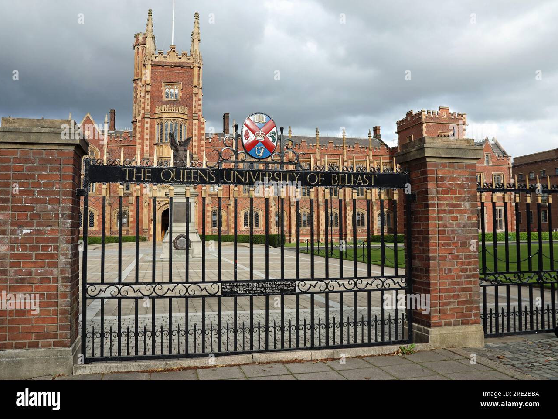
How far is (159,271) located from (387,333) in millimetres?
11018

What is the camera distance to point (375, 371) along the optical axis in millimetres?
4641

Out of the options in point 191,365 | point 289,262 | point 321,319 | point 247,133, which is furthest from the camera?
point 289,262

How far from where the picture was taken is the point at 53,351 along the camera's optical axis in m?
4.31

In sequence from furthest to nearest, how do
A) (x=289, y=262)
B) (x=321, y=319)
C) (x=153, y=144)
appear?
(x=153, y=144) > (x=289, y=262) > (x=321, y=319)

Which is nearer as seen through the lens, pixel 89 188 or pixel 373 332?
pixel 89 188

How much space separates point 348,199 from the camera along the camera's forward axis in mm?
37899

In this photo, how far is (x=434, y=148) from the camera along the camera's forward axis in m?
5.40

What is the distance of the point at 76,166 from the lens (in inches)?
183

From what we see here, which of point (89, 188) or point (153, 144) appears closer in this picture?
point (89, 188)

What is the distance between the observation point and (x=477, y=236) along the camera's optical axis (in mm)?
5576

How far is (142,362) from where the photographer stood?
4.67 meters

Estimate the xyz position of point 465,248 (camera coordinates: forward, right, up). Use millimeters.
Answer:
(5505, 2701, -564)

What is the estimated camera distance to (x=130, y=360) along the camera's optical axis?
4759 mm

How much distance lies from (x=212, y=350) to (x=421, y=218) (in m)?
3.55

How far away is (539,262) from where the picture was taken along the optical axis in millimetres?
6300

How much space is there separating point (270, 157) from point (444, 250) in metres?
2.88

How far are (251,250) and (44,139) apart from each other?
2.81m

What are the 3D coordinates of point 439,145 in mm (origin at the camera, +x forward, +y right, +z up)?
(5418, 2280, 909)

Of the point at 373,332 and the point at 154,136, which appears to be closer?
the point at 373,332

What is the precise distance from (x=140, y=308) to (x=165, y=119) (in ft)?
118

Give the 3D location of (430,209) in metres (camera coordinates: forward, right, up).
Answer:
(5.39, 2.14, 0.00)

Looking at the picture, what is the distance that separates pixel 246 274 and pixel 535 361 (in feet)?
32.5
